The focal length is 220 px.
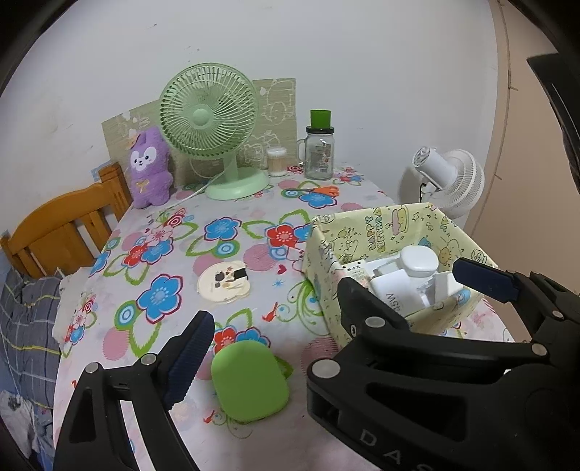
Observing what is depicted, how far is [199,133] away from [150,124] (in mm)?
281

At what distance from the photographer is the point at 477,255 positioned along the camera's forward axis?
8.11 inches

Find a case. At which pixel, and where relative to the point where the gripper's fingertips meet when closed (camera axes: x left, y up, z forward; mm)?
(250, 380), offset (43, -97, 70)

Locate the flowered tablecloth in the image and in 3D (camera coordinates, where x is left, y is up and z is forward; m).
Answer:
[174,254], at (0.216, -0.001, 0.368)

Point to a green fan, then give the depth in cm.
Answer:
(210,116), 33.9 cm

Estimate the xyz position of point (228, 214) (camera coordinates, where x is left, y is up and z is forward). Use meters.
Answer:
(0.137, 0.083, 0.457)

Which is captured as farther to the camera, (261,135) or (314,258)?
(261,135)

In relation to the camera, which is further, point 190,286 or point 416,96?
point 416,96

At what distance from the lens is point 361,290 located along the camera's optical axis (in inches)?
3.82

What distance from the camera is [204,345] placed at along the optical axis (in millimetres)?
95

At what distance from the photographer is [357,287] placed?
0.101 m

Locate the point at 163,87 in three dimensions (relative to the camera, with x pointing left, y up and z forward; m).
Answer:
(0.356, 0.458, 0.406)

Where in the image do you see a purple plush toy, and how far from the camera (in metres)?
[149, 167], 0.464 metres

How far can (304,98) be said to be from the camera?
541 millimetres

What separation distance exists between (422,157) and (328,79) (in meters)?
0.399

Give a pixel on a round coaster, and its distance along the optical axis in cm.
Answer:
(225, 286), 29.8 cm

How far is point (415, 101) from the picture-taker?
593mm

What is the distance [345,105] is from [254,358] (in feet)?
2.345

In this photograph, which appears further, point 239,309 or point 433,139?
point 433,139

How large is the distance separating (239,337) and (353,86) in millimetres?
733

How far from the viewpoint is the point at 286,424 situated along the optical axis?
171 millimetres

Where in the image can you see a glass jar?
(319, 152)

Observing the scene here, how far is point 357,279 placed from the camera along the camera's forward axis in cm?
27.2
